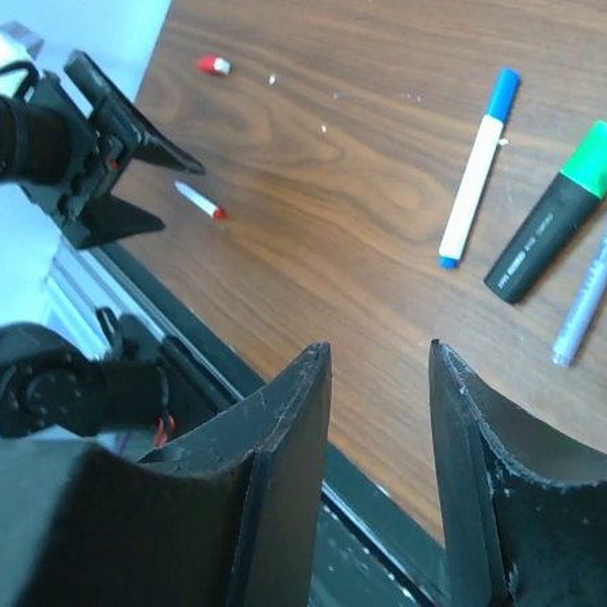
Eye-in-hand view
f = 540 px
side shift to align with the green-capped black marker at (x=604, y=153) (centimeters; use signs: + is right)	11
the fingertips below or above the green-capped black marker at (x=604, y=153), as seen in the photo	below
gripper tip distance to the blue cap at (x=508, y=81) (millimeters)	231
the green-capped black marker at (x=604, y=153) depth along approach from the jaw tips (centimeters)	14
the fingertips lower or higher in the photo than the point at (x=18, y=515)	higher
